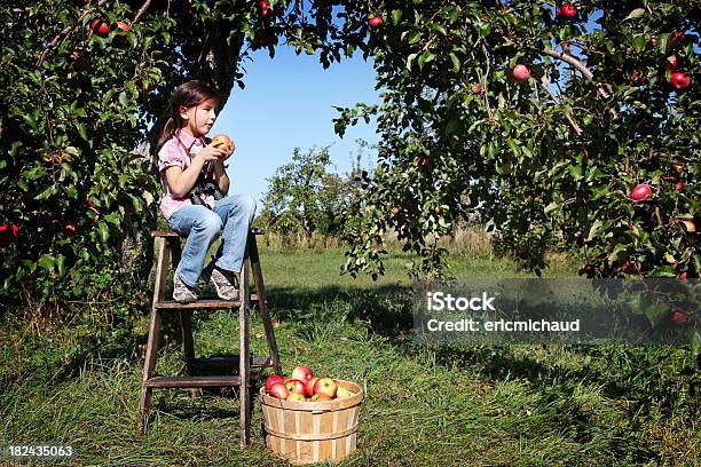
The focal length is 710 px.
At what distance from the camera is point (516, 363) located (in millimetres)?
4156

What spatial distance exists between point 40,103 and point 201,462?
156cm

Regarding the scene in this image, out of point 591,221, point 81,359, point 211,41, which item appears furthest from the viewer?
point 211,41

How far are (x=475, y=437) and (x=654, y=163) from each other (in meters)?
1.32

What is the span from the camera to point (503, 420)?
3.13 meters

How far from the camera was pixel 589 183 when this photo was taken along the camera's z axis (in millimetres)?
2746

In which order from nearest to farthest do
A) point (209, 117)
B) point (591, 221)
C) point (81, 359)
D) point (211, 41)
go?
point (591, 221), point (209, 117), point (81, 359), point (211, 41)

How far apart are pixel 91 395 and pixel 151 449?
736 mm

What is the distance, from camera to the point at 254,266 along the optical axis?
338cm

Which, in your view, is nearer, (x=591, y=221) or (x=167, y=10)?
(x=591, y=221)

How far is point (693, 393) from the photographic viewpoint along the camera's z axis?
9.50ft

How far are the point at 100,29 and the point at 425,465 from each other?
230cm

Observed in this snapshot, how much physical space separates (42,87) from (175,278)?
3.11ft

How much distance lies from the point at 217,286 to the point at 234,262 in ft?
0.56

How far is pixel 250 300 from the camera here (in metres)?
3.42

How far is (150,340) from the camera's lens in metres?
3.07

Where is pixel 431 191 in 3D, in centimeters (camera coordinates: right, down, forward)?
(55, -29, 490)

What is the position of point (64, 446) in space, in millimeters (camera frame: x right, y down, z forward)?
(-1114, 832, 2783)

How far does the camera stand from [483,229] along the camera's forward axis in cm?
1092

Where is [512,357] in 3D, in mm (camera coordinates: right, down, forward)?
(976, 748, 4301)

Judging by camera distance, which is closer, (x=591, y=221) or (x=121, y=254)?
(x=591, y=221)

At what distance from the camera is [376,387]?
363 cm
